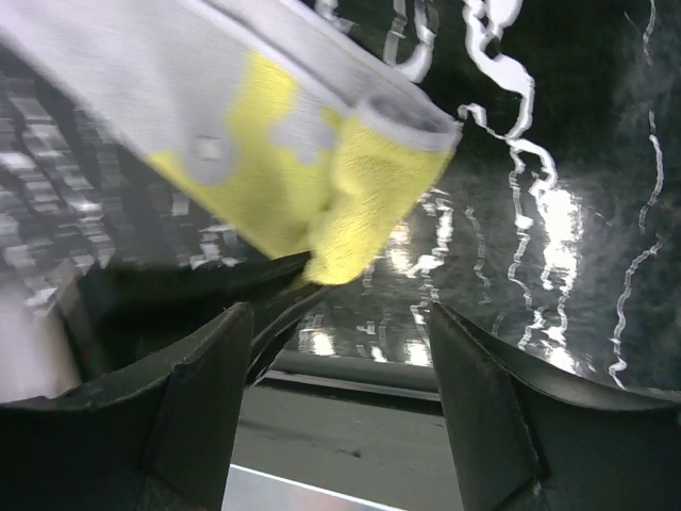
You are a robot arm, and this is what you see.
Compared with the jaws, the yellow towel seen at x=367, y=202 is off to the right.
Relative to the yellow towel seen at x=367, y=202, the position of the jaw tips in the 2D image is lower.
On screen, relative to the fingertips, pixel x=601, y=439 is lower.
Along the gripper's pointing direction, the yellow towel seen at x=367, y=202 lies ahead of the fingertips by 6 cm.
